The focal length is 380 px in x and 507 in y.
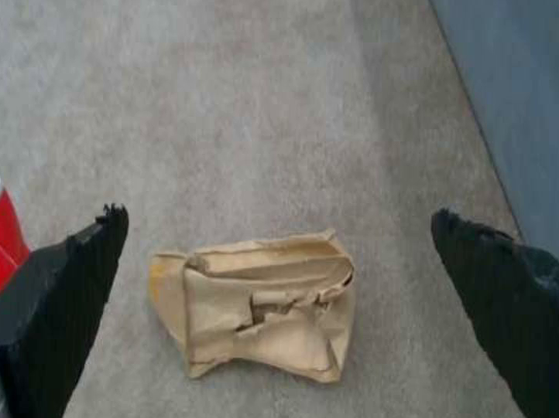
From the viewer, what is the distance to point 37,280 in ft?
0.26

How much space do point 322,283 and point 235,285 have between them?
0.07m

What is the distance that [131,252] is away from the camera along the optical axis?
0.37 m

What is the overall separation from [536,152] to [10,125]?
1.924ft

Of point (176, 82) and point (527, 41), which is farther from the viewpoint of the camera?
point (176, 82)

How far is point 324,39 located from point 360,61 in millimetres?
63

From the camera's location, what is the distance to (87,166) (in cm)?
42.5

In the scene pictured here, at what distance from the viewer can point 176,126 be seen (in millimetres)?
460

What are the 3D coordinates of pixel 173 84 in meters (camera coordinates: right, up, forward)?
(-0.143, 0.125, 0.502)

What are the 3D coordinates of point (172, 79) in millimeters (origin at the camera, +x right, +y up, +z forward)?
(-146, 132, 507)

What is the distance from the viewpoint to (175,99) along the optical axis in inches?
19.10

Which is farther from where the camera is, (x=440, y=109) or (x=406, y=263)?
(x=440, y=109)

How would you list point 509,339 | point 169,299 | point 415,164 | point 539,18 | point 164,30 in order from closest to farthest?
1. point 509,339
2. point 169,299
3. point 539,18
4. point 415,164
5. point 164,30

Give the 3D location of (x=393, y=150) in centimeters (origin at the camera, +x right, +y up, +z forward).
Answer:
(12.9, 5.0, 44.2)

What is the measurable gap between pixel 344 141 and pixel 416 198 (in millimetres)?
95

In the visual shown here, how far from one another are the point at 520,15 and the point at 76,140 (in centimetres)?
48.5

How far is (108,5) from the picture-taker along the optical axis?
1.980ft

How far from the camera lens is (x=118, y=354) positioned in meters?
0.32

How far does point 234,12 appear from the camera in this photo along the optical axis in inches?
23.26

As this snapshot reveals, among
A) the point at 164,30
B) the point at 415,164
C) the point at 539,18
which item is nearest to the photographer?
the point at 539,18

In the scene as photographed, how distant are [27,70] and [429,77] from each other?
0.56 meters

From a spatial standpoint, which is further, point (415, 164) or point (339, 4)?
point (339, 4)

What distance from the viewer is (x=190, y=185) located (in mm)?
412
